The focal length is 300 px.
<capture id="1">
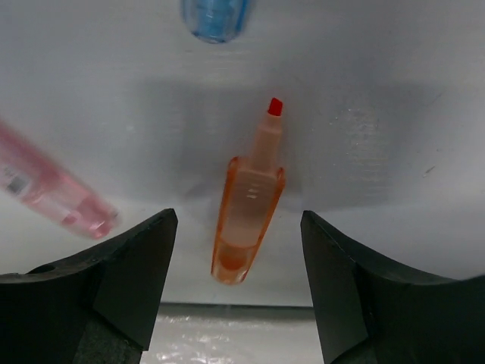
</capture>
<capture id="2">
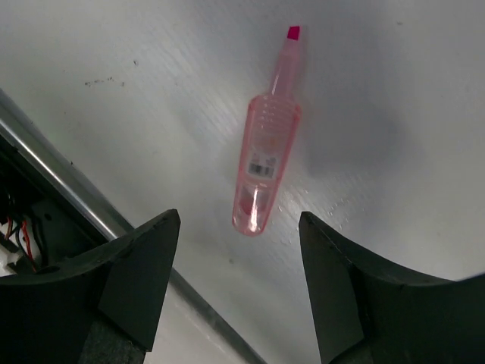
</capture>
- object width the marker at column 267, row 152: 2.7 cm.
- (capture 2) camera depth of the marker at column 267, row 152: 15.5 cm.
